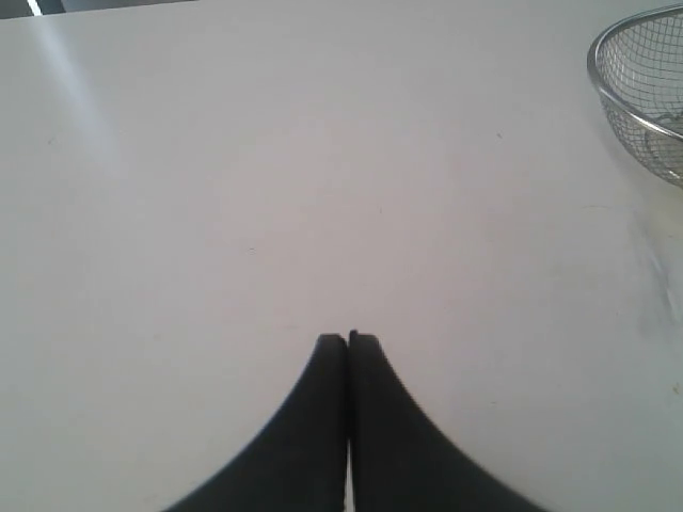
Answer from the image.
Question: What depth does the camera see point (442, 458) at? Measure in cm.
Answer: approximately 7.1 centimetres

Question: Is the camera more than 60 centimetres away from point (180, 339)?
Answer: no

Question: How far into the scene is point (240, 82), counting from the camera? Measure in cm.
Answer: approximately 49.5 centimetres

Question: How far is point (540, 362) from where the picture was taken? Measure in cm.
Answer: approximately 25.4 centimetres

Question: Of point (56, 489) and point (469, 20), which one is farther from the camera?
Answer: point (469, 20)

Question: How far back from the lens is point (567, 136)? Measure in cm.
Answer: approximately 39.4 centimetres

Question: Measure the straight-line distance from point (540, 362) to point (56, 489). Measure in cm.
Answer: approximately 22.2 centimetres

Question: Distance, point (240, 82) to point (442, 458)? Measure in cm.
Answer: approximately 46.9 centimetres

